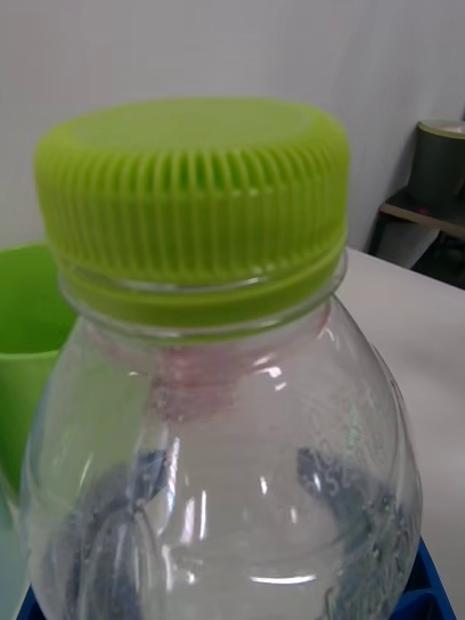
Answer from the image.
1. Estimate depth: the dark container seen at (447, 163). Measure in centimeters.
I'd say 142.2 centimeters.
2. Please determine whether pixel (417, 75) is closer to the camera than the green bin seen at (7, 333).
No
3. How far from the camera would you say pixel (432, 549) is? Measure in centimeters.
41.8 centimeters or so.
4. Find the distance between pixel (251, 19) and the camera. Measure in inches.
Roughly 24.6 inches from the viewpoint.
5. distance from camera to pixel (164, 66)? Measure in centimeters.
Approximately 53.6 centimeters.
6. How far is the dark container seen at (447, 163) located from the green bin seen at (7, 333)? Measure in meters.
Around 1.426 meters.
